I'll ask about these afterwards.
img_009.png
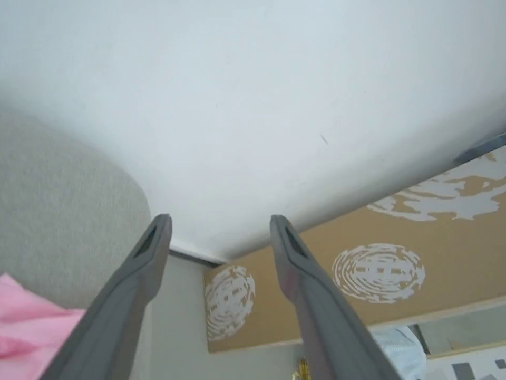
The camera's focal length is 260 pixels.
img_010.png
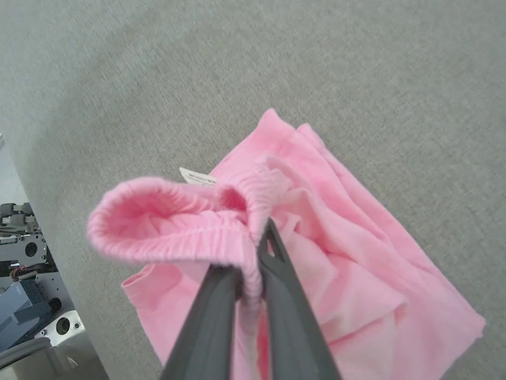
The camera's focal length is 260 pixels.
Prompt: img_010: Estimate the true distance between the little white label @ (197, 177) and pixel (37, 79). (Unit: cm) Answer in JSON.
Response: {"answer_cm": 21.0}

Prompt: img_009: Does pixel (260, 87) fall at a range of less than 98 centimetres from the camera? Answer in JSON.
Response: {"answer": true}

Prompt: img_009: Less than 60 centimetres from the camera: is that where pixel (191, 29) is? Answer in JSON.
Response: {"answer": true}

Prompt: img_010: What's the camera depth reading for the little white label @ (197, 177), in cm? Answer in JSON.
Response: {"answer_cm": 19.1}

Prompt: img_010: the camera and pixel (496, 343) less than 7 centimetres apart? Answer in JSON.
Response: {"answer": false}

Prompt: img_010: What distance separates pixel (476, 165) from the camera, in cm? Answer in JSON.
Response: {"answer_cm": 16.7}

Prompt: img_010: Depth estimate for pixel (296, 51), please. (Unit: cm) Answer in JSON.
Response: {"answer_cm": 19.9}

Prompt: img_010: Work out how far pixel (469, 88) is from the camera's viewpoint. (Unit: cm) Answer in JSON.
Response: {"answer_cm": 18.1}

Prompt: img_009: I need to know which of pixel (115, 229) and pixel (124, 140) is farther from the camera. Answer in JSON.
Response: {"answer": "pixel (124, 140)"}

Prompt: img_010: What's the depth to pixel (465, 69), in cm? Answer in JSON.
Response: {"answer_cm": 18.5}

